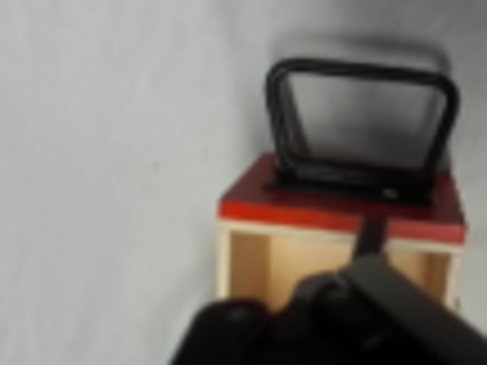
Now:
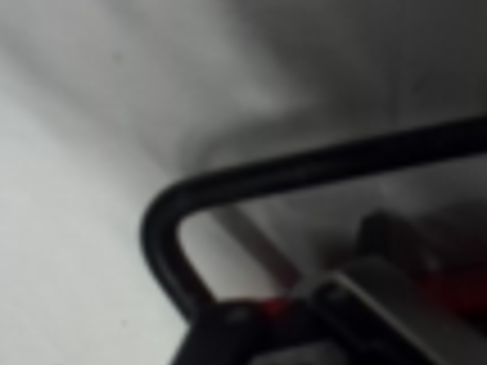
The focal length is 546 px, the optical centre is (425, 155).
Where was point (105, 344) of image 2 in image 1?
[186, 155]
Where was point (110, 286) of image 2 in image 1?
[208, 121]
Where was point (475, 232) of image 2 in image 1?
[393, 148]
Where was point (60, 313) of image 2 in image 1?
[175, 128]
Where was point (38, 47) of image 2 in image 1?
out of view
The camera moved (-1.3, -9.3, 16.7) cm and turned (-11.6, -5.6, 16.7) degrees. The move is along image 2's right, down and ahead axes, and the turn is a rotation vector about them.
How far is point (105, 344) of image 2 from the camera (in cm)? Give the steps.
Match in image 1: (186, 155)
Lens distortion: small
With the camera's turn undone = (186, 155) rotated by (11.6, 5.6, -16.7) degrees = (239, 106)
Shift in y = 106 - 344 = -238 px
Pixels from centre = 106 - 155 = -49 px
Depth = (focal length · move down - pixels from centre · move ahead) / shift = (546 · (-9.3) - (-49) · 16.7) / (-238) = (-5077.8 - (-818.3)) / (-238) = -4259.5 / (-238) = 17.9 cm
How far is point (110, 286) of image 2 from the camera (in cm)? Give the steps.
Match in image 1: (208, 121)
Lens distortion: small
With the camera's turn undone = (208, 121) rotated by (11.6, 5.6, -16.7) degrees = (247, 68)
Shift in y = 68 - 286 = -218 px
Pixels from centre = 68 - 155 = -87 px
Depth = (focal length · move down - pixels from centre · move ahead) / shift = (546 · (-9.3) - (-87) · 16.7) / (-218) = (-5077.8 - (-1452.9)) / (-218) = -3624.9 / (-218) = 16.6 cm
